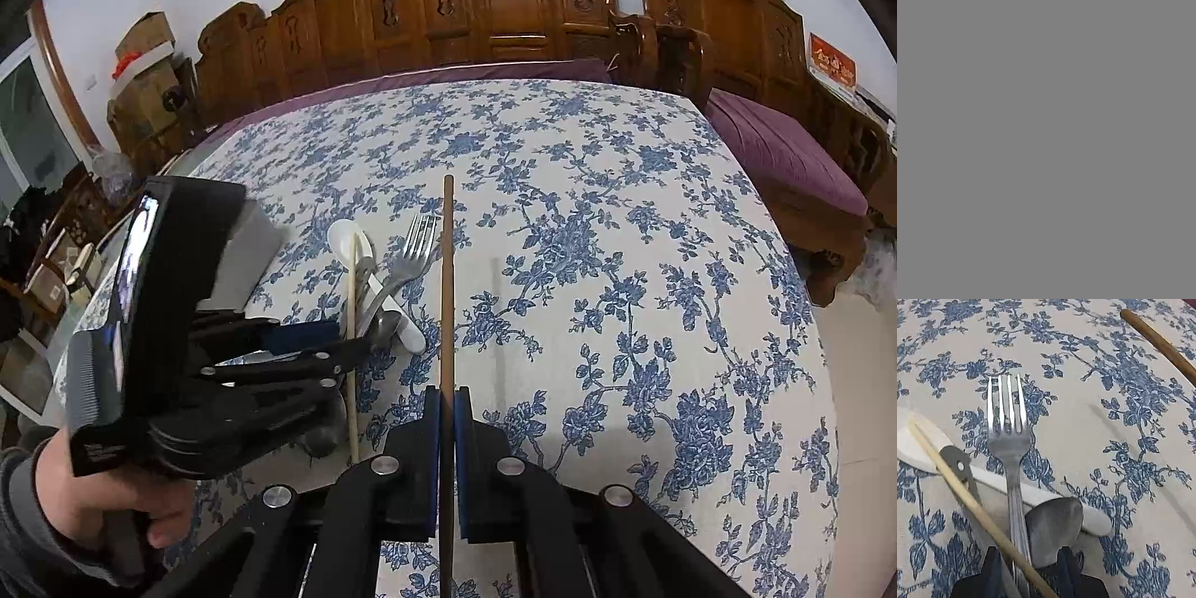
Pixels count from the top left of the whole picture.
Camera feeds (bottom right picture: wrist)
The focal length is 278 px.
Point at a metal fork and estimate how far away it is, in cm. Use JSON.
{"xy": [1010, 432], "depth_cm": 17.6}
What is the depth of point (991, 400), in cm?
18.8
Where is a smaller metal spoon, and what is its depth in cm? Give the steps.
Pixel: (1055, 523)
Edges: (1028, 535), (1080, 530)
Size in pixels = √((1080 - 1028)² + (535 - 530)²) = 52 px
True size ≈ 2.7 cm
Depth = focal length · true size / size in pixels = 278 · 2.7 / 52 = 14.4 cm
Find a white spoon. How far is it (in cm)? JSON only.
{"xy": [910, 443], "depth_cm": 16.1}
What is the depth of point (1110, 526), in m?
0.143
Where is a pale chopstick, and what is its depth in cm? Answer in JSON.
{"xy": [981, 509], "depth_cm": 14.2}
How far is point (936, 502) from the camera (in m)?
0.152
